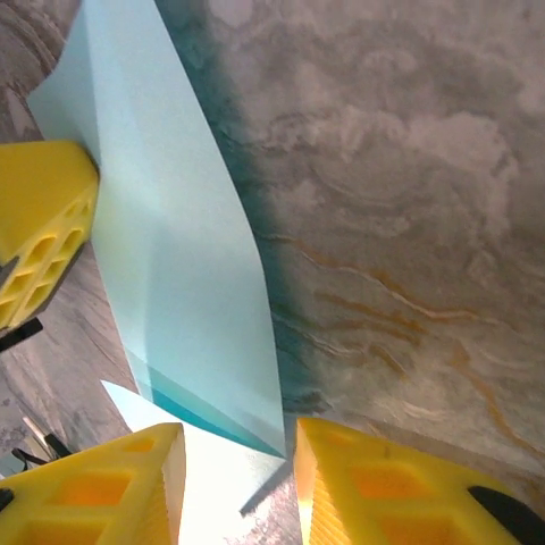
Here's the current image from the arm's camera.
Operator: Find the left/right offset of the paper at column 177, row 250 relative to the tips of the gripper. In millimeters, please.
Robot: left 16
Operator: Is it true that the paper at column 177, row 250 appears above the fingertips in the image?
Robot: yes
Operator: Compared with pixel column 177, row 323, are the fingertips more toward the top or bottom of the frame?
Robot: bottom
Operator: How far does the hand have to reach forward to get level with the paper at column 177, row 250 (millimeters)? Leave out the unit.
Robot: 41
